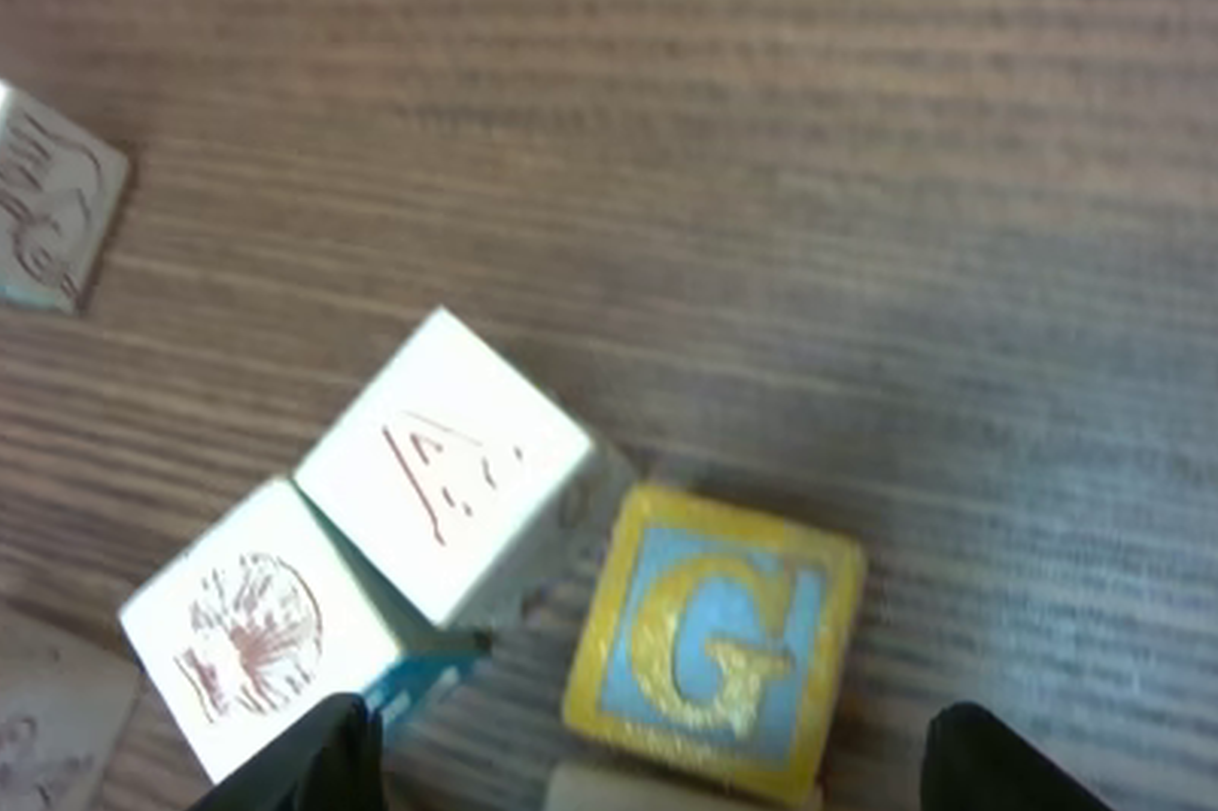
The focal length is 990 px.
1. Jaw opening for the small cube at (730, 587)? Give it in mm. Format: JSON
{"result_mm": 30}
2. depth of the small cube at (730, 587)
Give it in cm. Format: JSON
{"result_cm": 11.5}
